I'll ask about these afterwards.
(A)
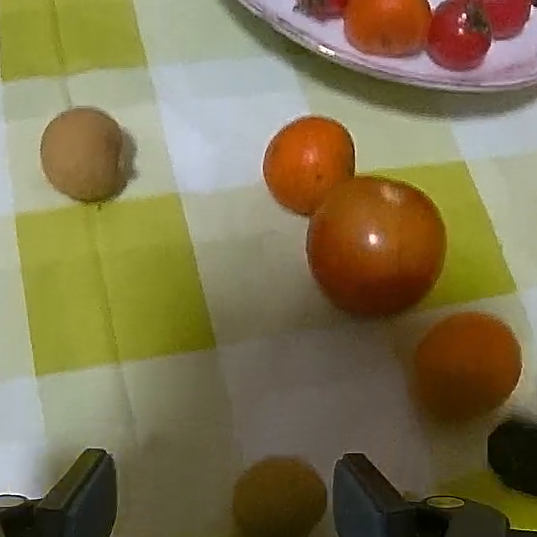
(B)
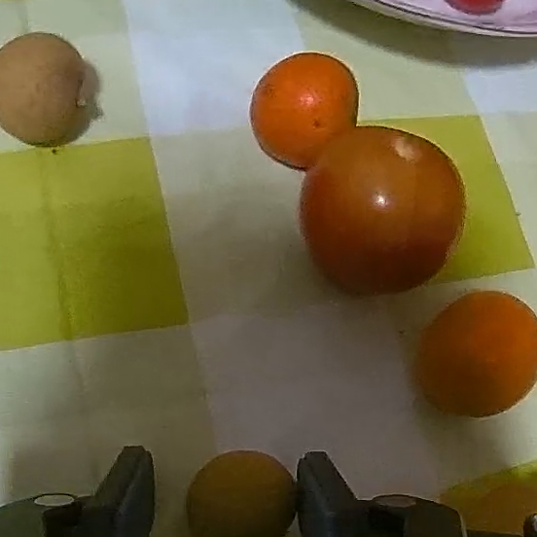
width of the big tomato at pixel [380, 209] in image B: 4.3cm.
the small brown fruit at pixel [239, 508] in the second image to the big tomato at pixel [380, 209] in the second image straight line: 7.7cm.
